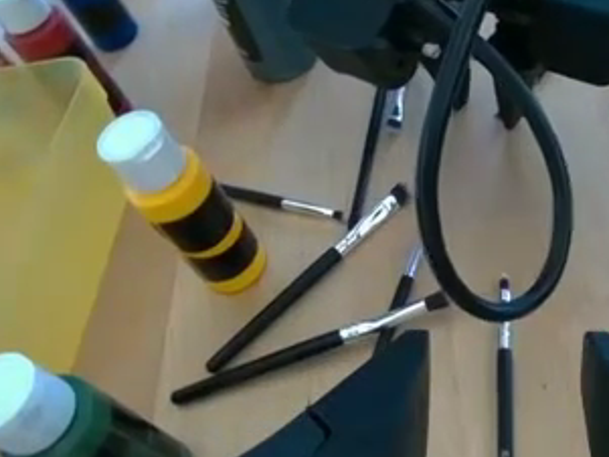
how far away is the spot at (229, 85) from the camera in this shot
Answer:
44.4 centimetres
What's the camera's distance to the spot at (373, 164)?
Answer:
36.3 centimetres
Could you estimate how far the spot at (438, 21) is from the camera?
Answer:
23.2 centimetres
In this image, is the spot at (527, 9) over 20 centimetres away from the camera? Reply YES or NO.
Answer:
YES
